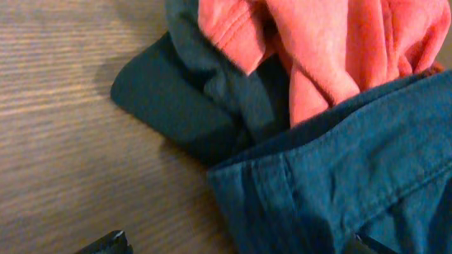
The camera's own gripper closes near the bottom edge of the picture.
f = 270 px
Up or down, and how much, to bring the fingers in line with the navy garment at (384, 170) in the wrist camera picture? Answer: Up 17mm.
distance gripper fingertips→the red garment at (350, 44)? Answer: Approximately 107mm.
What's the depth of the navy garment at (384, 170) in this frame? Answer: Approximately 110mm.
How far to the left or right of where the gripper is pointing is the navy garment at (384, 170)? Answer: Right 61mm.
